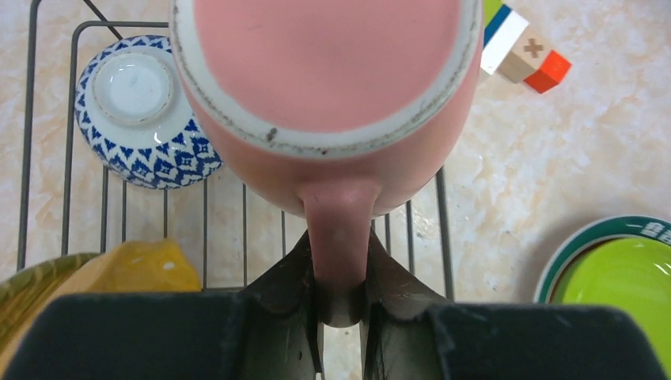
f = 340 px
The spot at (425, 161) is at a depth of 7.5cm.
The spot at (271, 26) sits 6.4cm from the camera.
From the spot at (96, 89) to the spot at (425, 161) it is 22.4cm.
The depth of the spot at (244, 33) is 6.4cm.
The spot at (271, 26) and the spot at (286, 93) sit about 1.4cm from each other.
Looking through the camera, the spot at (176, 112) is about 22.2cm away.
The spot at (286, 93) lies at roughly 6.2cm from the camera.
